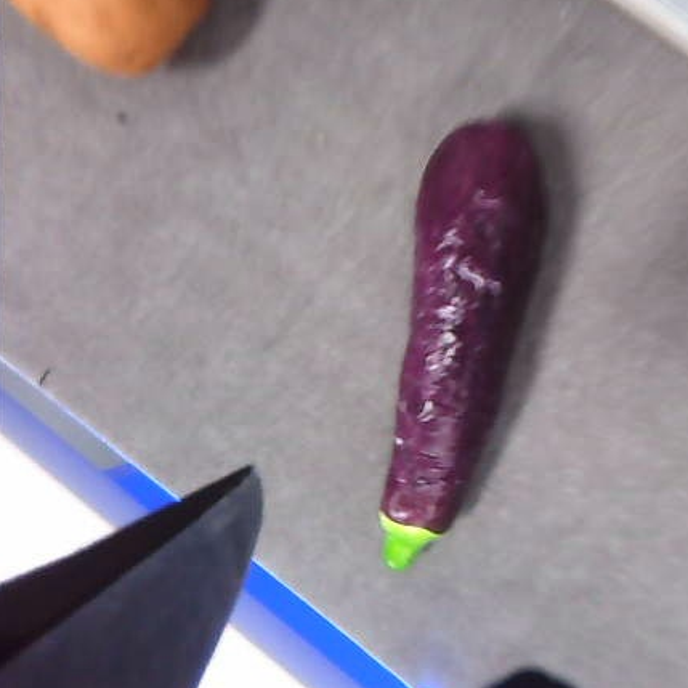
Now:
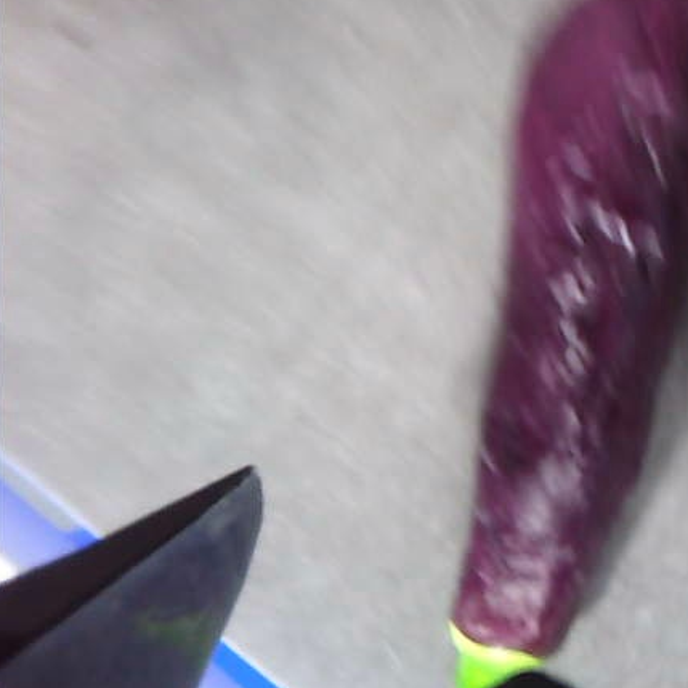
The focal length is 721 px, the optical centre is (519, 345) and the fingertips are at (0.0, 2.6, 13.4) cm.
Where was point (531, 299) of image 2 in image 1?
[428, 317]
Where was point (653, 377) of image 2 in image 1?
[502, 365]
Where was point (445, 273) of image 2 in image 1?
[379, 291]
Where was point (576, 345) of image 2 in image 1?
[454, 346]
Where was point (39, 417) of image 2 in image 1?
[92, 379]
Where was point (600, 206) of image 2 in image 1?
[467, 266]
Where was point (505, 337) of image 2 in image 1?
[413, 338]
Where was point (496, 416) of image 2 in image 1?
[408, 385]
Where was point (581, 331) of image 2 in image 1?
[456, 338]
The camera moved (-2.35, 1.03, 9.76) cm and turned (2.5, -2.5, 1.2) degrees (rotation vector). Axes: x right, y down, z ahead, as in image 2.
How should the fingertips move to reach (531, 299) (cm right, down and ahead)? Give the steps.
Same point in image 1: (428, 317)
Lens distortion: small
Corrected for the turn = (428, 317) rotated by (-2.5, 2.5, -1.2) degrees = (460, 350)
Disparity in x = 460 − 531 = -71 px
Pixels from centre = 460 − 519 = -59 px
Depth = (focal length × move right − pixels from centre × move ahead) / disparity = (721 × (-2.35) − (-59) × 9.76) / (-71) = (-1694.35 − (-575.84)) / (-71) = -1118.51 / (-71) = 15.8 cm
Right of the camera = (x − centre x) × depth / focal length = (531 − 519) × 15.8 / 721 = 0.3 cm
Down from the camera = (y − centre y) × depth / focal length = (299 − 345) × 15.8 / 721 = -1.0 cm
Offset = (right, down, depth) − fingertips = (0.3, -1.0, 15.8) − (0.0, 2.6, 13.4) = (0.3, -3.6, 2.4) cm
Between the fingers? no
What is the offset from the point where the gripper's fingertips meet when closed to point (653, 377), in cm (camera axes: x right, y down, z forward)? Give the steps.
Same point in image 1: (502, 365)
Lens distortion: small
Corrected for the turn = (502, 365) rotated by (-2.5, 2.5, -1.2) degrees = (534, 397)
Disparity in x = 534 − 653 = -119 px
Pixels from centre = 534 − 519 = 15 px
Depth = (focal length × move right − pixels from centre × move ahead) / disparity = (721 × (-2.35) − 15 × 9.76) / (-119) = (-1694.35 − 146.4) / (-119) = -1840.75 / (-119) = 15.5 cm
Right of the camera = (x − centre x) × depth / focal length = (653 − 519) × 15.5 / 721 = 2.9 cm
Down from the camera = (y − centre y) × depth / focal length = (377 − 345) × 15.5 / 721 = 0.7 cm
Offset = (right, down, depth) − fingertips = (2.9, 0.7, 15.5) − (0.0, 2.6, 13.4) = (2.9, -1.9, 2.1) cm
Between the fingers? no
